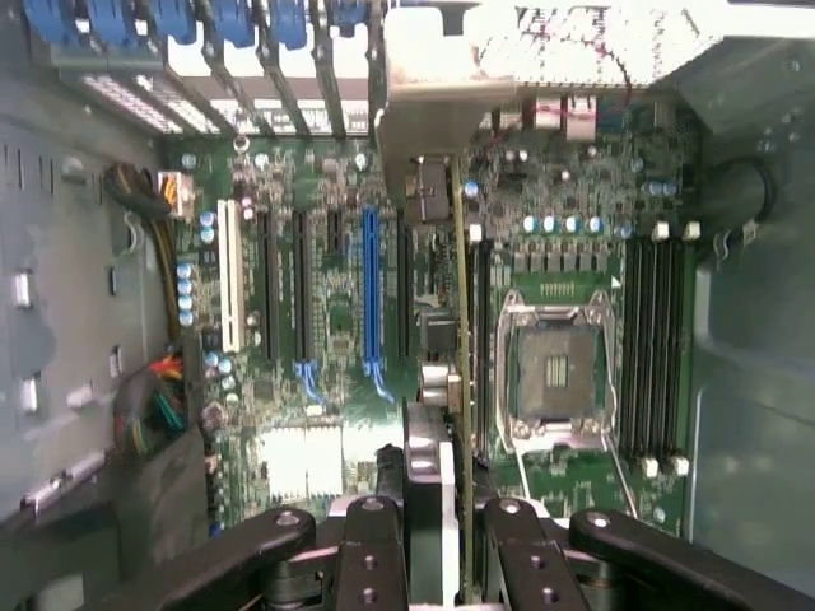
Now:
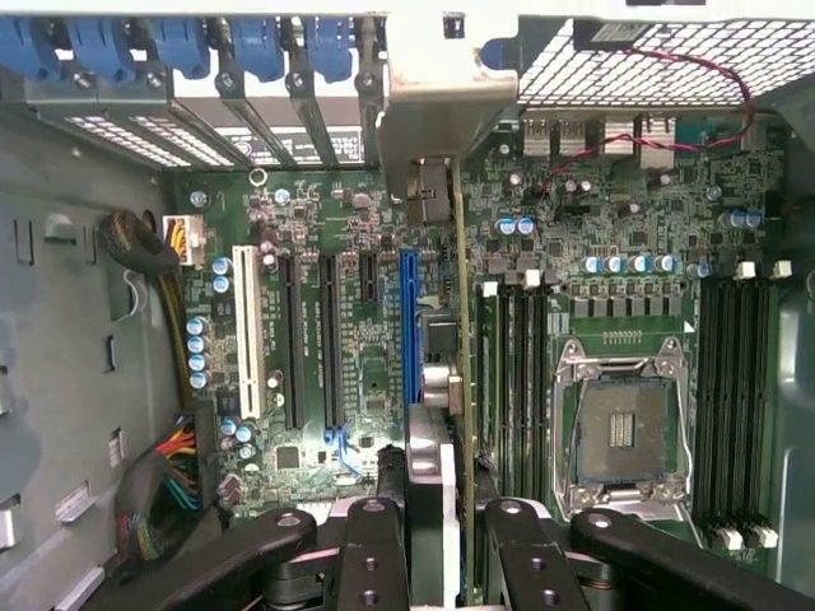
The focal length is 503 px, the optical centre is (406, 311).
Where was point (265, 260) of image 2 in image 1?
[246, 214]
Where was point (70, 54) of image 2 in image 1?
[87, 23]
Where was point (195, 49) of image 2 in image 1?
[185, 22]
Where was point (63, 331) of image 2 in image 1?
[74, 253]
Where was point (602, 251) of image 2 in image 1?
[540, 213]
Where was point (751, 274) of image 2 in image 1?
[666, 234]
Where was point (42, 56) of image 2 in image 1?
[66, 25]
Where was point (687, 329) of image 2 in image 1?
[614, 283]
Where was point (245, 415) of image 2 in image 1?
[226, 349]
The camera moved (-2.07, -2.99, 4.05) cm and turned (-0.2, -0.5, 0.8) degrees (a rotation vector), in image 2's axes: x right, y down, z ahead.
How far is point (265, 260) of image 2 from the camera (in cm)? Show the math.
Match in image 1: (246, 214)
Lens distortion: small
Corrected for the turn = (246, 214) rotated by (0.2, 0.5, -0.8) degrees = (249, 215)
Shift in y = 215 - 260 = -45 px
Pixels from centre = 215 - 311 = -96 px
Depth = (focal length * move down - pixels from centre * move ahead) / shift = (503 * (-2.99) - (-96) * 4.05) / (-45) = (-1503.97 - (-388.8)) / (-45) = -1115.17 / (-45) = 24.8 cm
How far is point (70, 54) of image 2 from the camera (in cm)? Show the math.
Match in image 1: (87, 23)
Lens distortion: small
Corrected for the turn = (87, 23) rotated by (0.2, 0.5, -0.8) degrees = (89, 27)
Shift in y = 27 - 54 = -27 px
Pixels from centre = 27 - 311 = -284 px
Depth = (focal length * move down - pixels from centre * move ahead) / shift = (503 * (-2.99) - (-284) * 4.05) / (-27) = (-1503.97 - (-1150.2)) / (-27) = -353.77 / (-27) = 13.1 cm
